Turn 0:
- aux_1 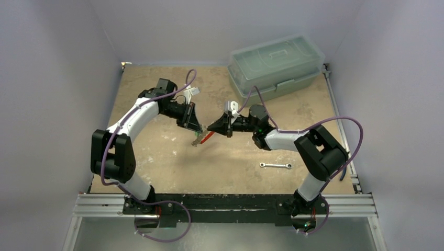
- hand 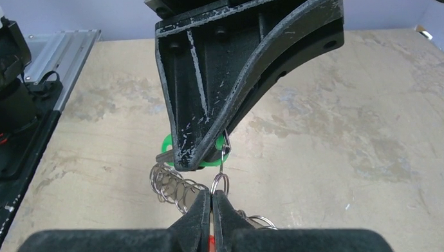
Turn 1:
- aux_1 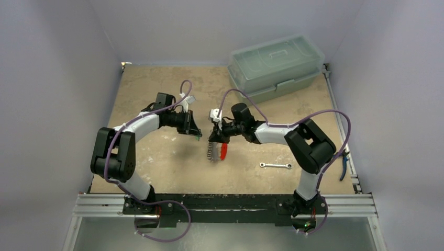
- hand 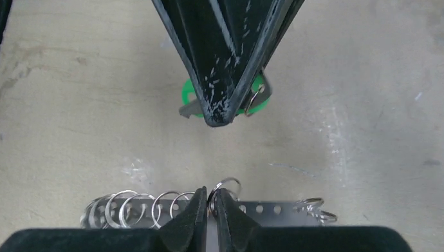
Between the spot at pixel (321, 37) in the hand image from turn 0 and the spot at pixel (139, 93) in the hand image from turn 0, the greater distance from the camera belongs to the spot at pixel (139, 93) in the hand image from turn 0.
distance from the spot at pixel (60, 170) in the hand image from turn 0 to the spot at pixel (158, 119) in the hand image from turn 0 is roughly 5.9 in
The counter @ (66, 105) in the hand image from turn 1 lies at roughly 9.8 in from the camera.
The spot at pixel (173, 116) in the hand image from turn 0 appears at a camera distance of 6.5 in.
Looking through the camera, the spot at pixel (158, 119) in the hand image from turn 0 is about 16.7 in away.
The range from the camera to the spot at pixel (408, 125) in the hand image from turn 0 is 16.3 in.
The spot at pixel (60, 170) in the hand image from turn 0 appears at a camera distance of 13.9 in.
